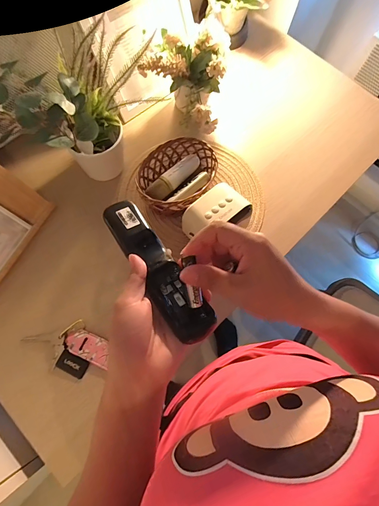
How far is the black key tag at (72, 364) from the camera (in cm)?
49.2
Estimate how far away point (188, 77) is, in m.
0.504
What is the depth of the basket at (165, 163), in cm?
56.6
